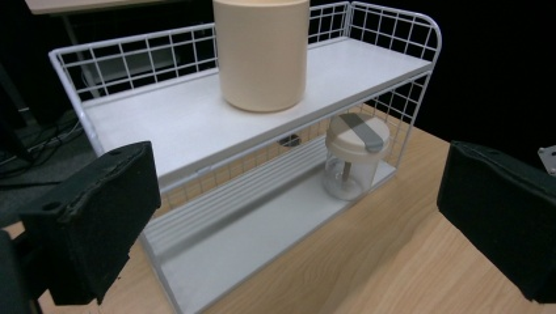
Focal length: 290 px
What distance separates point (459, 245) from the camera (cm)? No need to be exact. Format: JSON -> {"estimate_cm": 39}
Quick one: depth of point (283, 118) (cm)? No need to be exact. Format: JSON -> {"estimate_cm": 26}
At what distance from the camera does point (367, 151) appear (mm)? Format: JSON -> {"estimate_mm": 352}
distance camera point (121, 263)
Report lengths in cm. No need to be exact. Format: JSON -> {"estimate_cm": 7}
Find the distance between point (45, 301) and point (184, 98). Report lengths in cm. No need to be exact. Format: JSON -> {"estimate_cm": 28}
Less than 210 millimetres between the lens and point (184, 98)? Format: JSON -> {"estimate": false}
